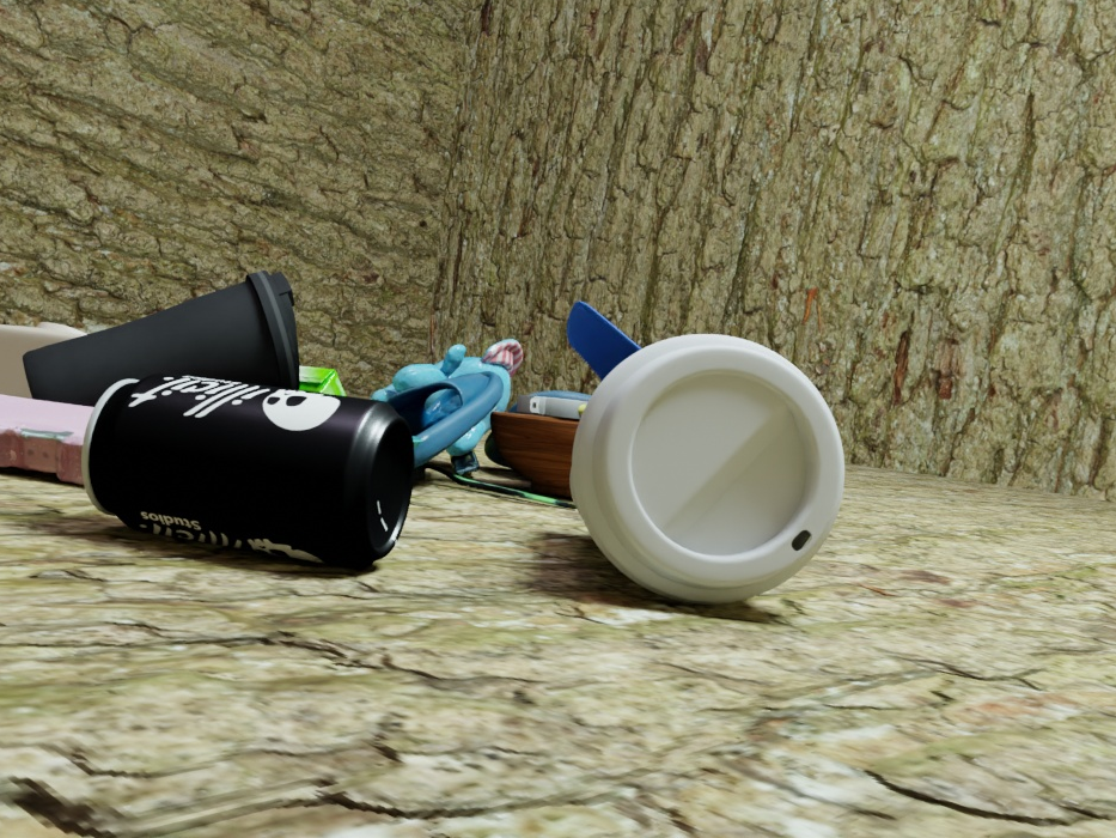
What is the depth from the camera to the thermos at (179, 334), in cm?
91.2
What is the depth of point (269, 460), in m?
0.495
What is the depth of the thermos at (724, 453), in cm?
61.7
